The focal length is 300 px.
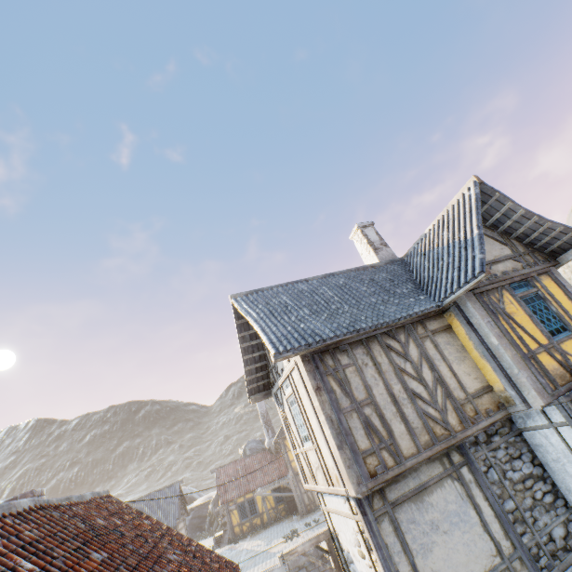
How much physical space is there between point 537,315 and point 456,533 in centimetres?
579

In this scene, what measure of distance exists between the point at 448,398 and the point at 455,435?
0.83m

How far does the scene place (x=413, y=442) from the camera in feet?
21.4

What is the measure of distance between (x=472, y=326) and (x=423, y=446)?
337 cm

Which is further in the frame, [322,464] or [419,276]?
[419,276]

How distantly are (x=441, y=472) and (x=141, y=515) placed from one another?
786cm

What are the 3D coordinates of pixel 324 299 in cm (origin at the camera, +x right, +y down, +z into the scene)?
(120, 46, 940)

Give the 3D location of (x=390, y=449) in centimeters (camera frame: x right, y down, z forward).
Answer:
(222, 351, 632)

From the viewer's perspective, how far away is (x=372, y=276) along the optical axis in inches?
423

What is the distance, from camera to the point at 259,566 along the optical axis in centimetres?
1707

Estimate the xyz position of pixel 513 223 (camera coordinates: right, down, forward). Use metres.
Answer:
(7.13, -1.93, 9.35)

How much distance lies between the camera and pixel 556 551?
6.49m

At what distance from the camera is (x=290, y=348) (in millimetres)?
6584

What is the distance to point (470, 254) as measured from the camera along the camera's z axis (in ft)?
25.0

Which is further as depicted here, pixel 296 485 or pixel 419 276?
pixel 296 485

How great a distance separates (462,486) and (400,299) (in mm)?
4785

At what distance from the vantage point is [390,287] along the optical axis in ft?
32.4

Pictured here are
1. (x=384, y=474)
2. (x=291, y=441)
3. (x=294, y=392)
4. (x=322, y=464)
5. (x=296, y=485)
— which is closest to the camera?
(x=384, y=474)

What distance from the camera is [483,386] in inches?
300

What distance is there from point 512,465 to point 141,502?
31480 mm

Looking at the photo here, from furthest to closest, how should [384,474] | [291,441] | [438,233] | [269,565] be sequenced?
[269,565] > [438,233] > [291,441] > [384,474]

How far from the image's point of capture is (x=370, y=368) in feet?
23.8

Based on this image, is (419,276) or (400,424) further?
(419,276)
